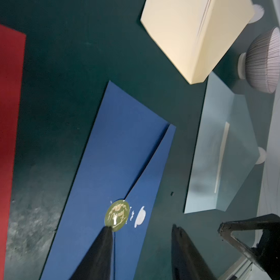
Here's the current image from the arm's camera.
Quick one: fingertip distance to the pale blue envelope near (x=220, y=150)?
277mm
